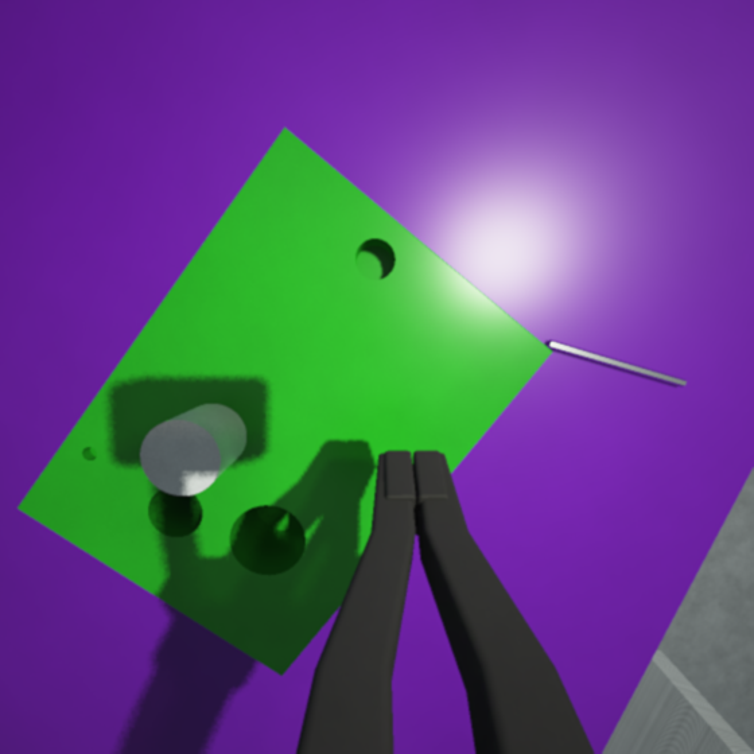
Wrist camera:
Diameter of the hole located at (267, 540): 3 centimeters
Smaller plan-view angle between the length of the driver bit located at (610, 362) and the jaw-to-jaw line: 16°
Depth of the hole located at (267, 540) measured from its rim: 4 centimeters
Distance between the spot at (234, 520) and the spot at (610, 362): 21 centimeters
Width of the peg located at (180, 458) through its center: 3 centimeters
